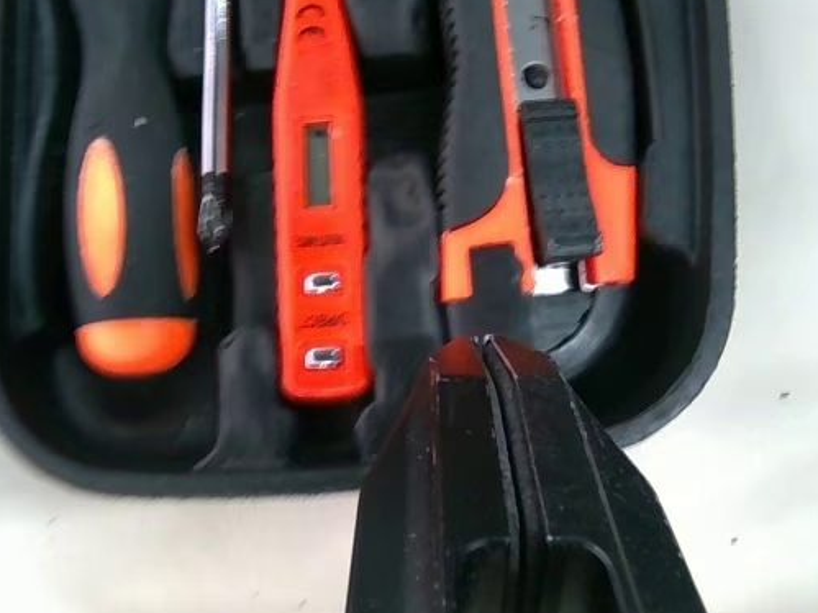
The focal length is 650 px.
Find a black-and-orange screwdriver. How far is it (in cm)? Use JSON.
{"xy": [131, 253], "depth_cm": 12.2}
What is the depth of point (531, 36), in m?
0.125
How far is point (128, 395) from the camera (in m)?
0.126
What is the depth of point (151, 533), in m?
0.139
